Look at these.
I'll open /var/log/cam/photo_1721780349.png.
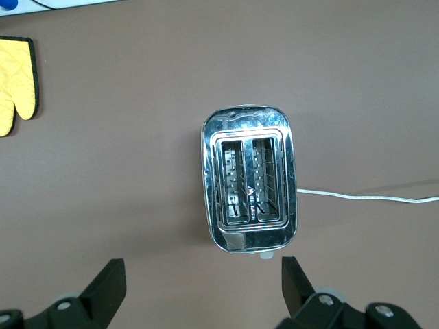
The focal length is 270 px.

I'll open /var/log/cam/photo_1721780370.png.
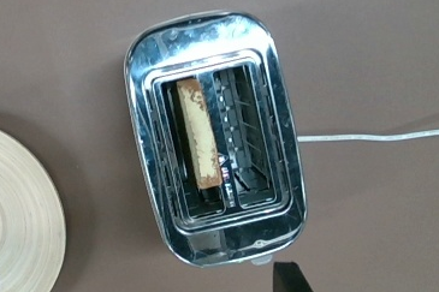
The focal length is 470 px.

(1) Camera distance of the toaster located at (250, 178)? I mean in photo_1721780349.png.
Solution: Somewhere near 441mm.
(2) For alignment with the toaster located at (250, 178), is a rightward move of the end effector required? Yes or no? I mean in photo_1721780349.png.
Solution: yes
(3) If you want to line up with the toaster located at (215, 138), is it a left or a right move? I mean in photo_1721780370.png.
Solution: Should be right.
